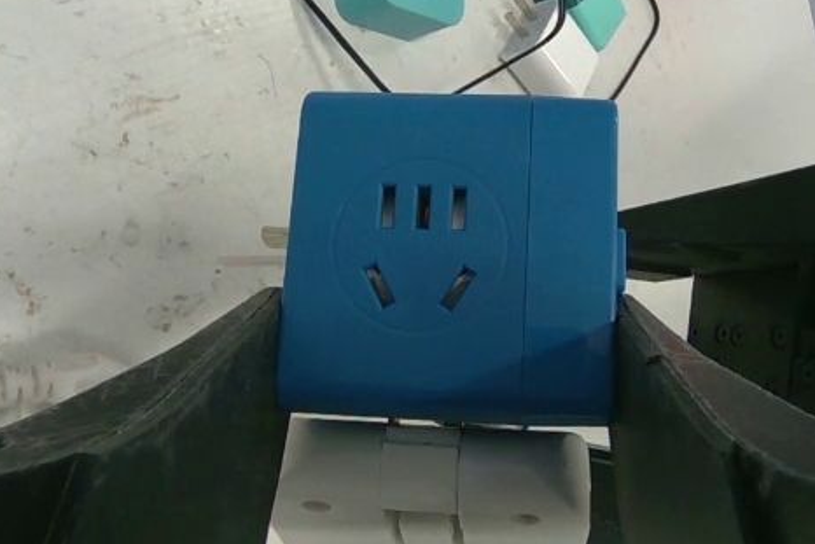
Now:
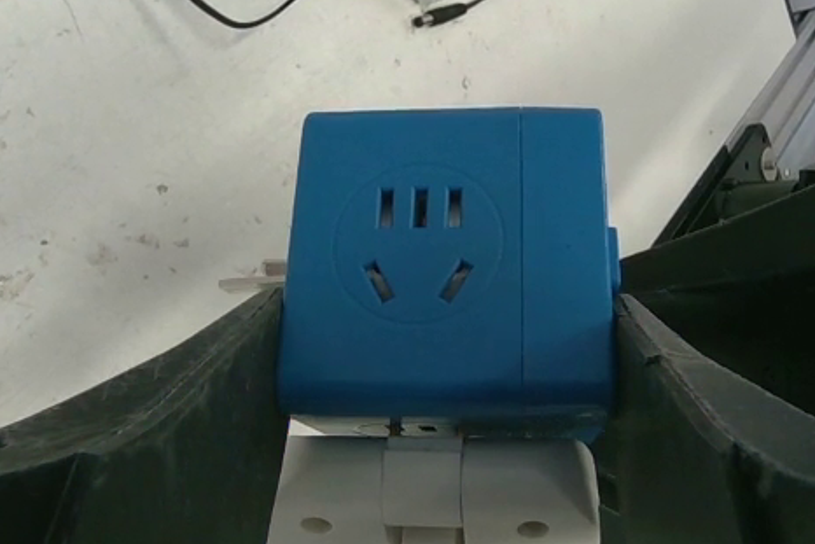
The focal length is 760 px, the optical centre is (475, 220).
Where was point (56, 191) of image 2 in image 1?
[235, 227]
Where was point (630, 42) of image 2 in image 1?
[707, 169]
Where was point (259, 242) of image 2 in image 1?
hidden
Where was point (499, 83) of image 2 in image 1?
hidden
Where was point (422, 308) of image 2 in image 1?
moved
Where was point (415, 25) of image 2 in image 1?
hidden
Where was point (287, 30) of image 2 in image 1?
hidden
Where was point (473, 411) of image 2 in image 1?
moved
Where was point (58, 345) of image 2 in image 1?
hidden
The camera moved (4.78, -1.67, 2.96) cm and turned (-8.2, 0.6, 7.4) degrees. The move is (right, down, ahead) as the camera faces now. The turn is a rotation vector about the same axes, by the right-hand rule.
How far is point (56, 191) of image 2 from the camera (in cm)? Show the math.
In image 1: (235, 227)
Lens distortion: small
Without the rotation = (235, 227) rotated by (8.2, -0.6, -7.4) degrees = (221, 150)
Disparity in x = 221 - 56 = 165 px
Pixels from centre = 221 - 475 = -254 px
Depth = (focal length × move right - pixels from centre × move ahead) / disparity = (760 × 4.78 - (-254) × 2.96) / 165 = (3632.8 - (-751.84)) / 165 = 4384.64 / 165 = 26.6 cm
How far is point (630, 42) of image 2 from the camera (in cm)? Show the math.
In image 1: (707, 169)
Lens distortion: small
Without the rotation = (707, 169) rotated by (8.2, -0.6, -7.4) degrees = (688, 29)
Disparity in x = 688 - 630 = 58 px
Pixels from centre = 688 - 475 = 213 px
Depth = (focal length × move right - pixels from centre × move ahead) / disparity = (760 × 4.78 - 213 × 2.96) / 58 = (3632.8 - 630.48) / 58 = 3002.32 / 58 = 51.8 cm
